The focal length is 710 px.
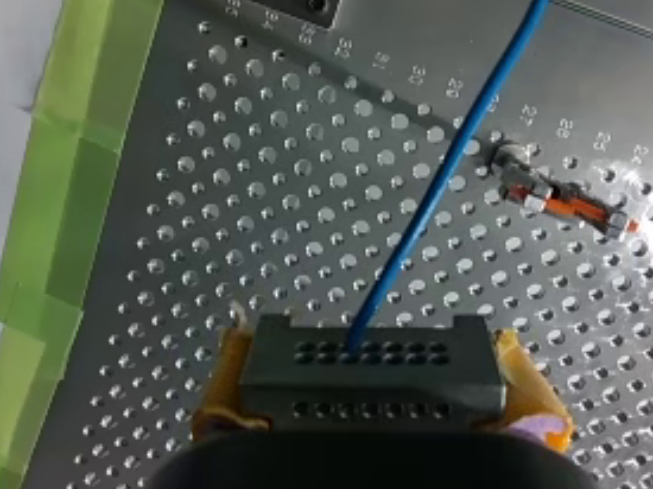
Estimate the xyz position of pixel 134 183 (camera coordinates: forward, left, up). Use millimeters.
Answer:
(393, 104, 33)

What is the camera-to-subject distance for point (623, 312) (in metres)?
0.38

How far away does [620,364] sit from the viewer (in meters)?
0.39

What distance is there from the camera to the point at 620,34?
0.35 metres

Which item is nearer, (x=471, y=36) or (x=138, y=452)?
(x=471, y=36)

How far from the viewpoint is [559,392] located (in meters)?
0.39

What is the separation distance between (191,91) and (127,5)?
0.05 m

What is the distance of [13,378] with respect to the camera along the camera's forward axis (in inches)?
16.79

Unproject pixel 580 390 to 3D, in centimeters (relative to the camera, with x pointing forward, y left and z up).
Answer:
(38.8, -14.0, -8.1)

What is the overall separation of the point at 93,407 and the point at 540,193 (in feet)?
1.03

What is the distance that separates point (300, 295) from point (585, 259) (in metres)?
0.15

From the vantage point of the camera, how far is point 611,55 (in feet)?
1.15

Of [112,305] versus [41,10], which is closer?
[41,10]

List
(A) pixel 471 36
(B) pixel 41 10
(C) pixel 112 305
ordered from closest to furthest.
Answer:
(A) pixel 471 36 → (B) pixel 41 10 → (C) pixel 112 305

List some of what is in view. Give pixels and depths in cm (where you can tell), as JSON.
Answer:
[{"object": "orange-tipped clip", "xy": [571, 205], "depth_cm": 21.3}, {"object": "grey connector", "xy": [371, 369]}, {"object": "perforated table", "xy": [248, 221], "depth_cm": 39.0}, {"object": "blue cable", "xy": [449, 172]}]

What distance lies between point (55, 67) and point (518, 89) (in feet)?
0.79

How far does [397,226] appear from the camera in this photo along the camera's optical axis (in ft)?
1.25

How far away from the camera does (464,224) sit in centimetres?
37.6
